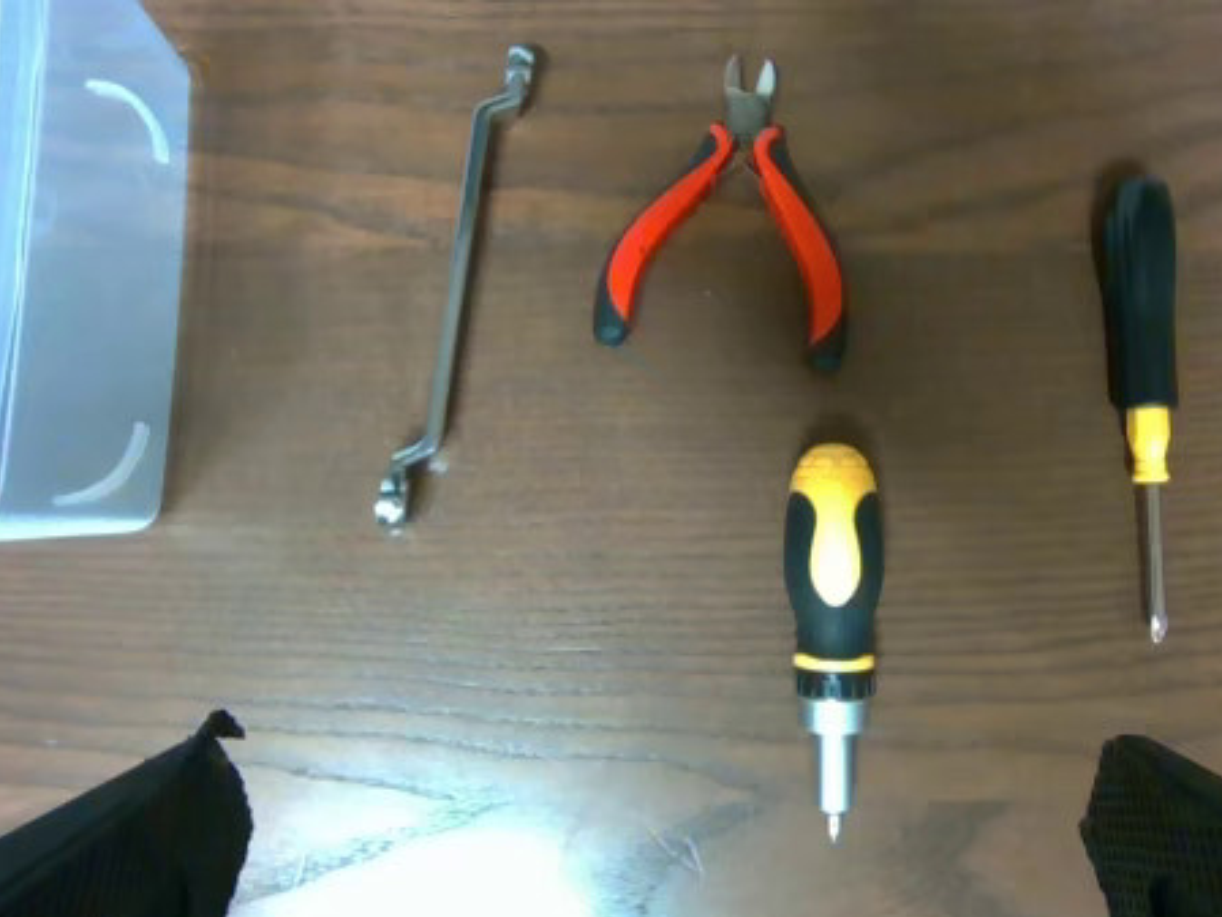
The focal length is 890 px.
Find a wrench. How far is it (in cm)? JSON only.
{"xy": [499, 107], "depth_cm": 29.7}
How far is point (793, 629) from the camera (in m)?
0.282
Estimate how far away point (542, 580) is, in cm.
28.4
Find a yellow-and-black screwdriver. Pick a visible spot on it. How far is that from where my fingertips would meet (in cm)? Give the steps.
Where the fingertips would meet: at (656, 810), depth ≈ 9.5 cm
Yellow-and-black screwdriver: at (834, 548), depth ≈ 25.6 cm
Ahead = object depth − fingertip depth = 25.6 − 9.5 = 16.1 cm
Right of the fingertips ≈ 5.1 cm
Down from the fingertips ≈ -1.7 cm
Straight-line distance = √(ahead² + right² + down²) = √(16.1² + 5.1² + (-1.7)²) = 17.0 cm
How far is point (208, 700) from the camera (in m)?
0.280
